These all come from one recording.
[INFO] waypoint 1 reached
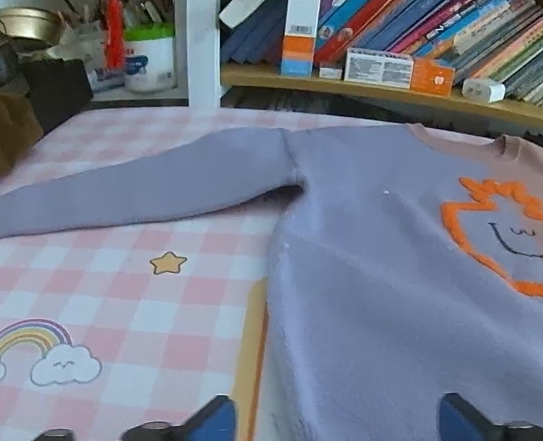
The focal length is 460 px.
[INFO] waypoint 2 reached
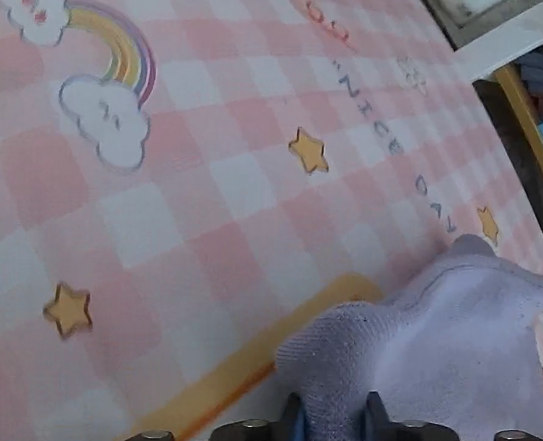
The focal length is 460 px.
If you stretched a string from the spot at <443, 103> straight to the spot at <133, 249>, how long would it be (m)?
Best guess: 0.329 meters.
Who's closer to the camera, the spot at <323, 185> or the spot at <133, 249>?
The spot at <133, 249>.
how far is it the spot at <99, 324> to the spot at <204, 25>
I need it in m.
0.157 meters
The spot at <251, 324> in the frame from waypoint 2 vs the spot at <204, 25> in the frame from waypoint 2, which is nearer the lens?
It looks like the spot at <251, 324> in the frame from waypoint 2 is nearer.
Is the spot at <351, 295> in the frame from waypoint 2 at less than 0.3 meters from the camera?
Yes.
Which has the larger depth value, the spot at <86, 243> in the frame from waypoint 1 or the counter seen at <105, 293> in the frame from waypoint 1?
I'd go with the spot at <86, 243> in the frame from waypoint 1.
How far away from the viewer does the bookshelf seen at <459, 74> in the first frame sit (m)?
I'd say 0.612 meters.
